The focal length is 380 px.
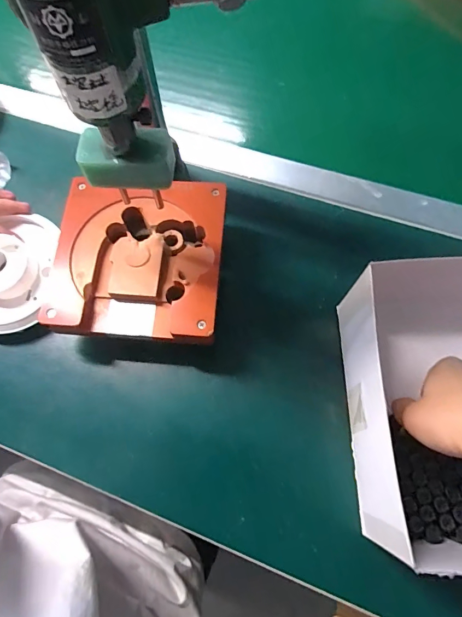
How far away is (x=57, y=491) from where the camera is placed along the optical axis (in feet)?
1.523

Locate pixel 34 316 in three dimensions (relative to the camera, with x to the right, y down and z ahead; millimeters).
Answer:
(-188, 7, 356)

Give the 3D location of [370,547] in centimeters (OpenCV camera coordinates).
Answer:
(10.9, 18.7, 30.8)

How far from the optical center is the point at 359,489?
1.064 feet

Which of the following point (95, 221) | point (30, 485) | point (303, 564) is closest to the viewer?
point (303, 564)

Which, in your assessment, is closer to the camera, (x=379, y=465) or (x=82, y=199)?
(x=379, y=465)

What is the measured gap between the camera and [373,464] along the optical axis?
326mm

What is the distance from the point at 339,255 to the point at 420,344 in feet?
0.379

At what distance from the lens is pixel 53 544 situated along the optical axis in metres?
0.373

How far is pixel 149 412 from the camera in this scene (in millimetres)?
354

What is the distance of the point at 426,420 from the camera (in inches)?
9.94

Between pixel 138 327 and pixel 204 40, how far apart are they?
1.716ft

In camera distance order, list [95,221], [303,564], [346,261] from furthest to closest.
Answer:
1. [346,261]
2. [95,221]
3. [303,564]

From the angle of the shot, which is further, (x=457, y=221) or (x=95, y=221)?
(x=457, y=221)

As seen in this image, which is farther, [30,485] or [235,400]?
[30,485]

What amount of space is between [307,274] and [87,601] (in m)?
0.348

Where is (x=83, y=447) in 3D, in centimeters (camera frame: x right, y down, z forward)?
(-13.5, 12.6, 34.3)

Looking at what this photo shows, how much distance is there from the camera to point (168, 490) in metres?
0.331

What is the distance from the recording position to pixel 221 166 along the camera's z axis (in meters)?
0.446

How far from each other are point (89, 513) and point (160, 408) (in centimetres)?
19.7

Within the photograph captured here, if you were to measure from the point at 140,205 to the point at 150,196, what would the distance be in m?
0.012

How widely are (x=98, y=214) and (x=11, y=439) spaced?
223 mm

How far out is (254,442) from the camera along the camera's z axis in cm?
34.5
